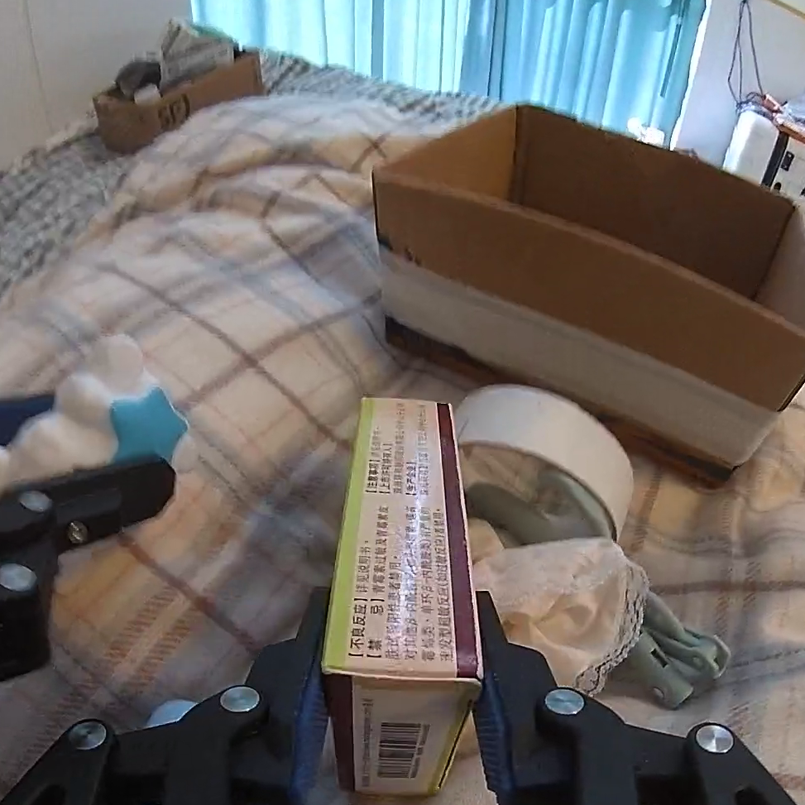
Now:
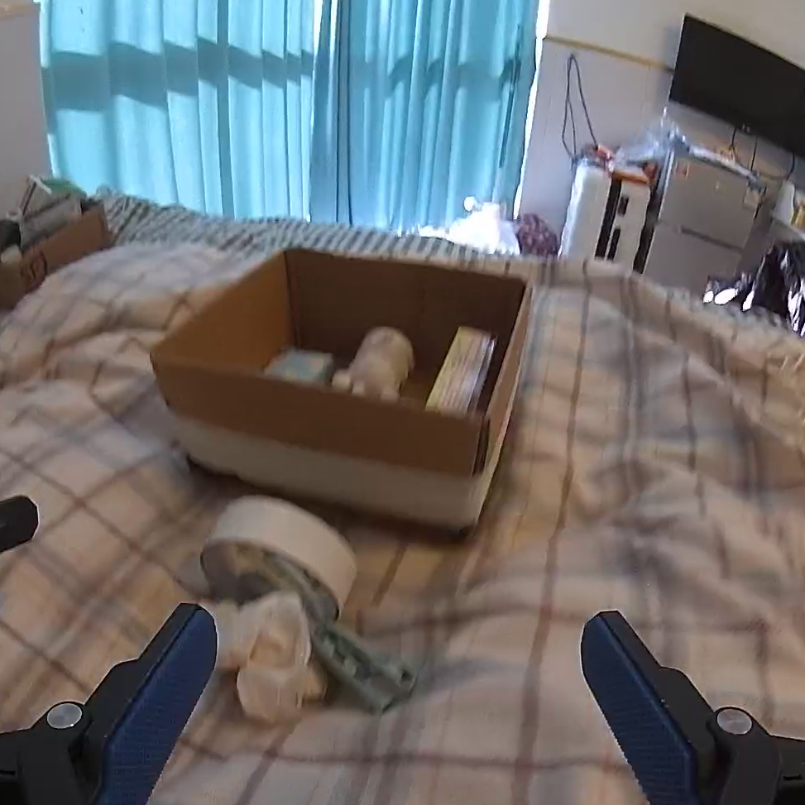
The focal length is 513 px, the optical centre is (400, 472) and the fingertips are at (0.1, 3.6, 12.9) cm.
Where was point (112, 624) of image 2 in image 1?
[289, 543]
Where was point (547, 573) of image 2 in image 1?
out of view
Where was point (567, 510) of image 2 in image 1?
out of view
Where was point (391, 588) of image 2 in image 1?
[649, 529]
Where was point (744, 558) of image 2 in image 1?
out of view
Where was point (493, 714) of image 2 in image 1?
out of view
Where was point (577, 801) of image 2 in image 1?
out of view
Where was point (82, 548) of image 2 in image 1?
[251, 426]
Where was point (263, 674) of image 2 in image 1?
[557, 648]
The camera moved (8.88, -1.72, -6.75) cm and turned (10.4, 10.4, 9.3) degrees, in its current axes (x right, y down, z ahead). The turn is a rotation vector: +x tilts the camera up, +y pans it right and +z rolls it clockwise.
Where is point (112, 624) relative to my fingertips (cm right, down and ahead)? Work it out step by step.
In image 1: (289, 543)
Lens distortion: too large to triangulate
Depth ≈ 23.4 cm
Right of the camera ≈ -15.4 cm
Down from the camera ≈ 8.1 cm
From the fingertips = (right, down, depth) - fingertips = (-15.4, 8.1, 23.4) - (0.1, 3.6, 12.9) = (-15.5, 4.5, 10.5) cm
Between the fingers? no
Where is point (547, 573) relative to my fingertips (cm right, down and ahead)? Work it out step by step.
In image 1: out of view, so can't triangulate
Depth ≈ 25.7 cm
Right of the camera ≈ 7.7 cm
Down from the camera ≈ 5.3 cm
From the fingertips = (right, down, depth) - fingertips = (7.7, 5.3, 25.7) - (0.1, 3.6, 12.9) = (7.6, 1.7, 12.8) cm
Between the fingers? no
